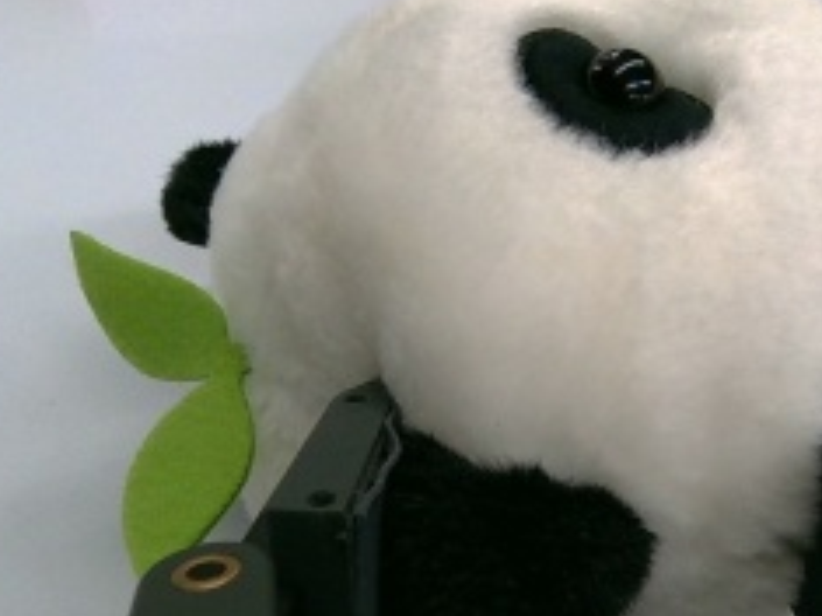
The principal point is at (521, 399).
**Using a camera-centered coordinate system with x right, y down, z forward, where is the panda plush, in mm?**
[13, -28, 111]

**Where is the leaf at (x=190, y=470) located with respect to the camera? Answer as x, y, z in mm, with axes x right, y down, z forward.**
[-52, 11, 119]

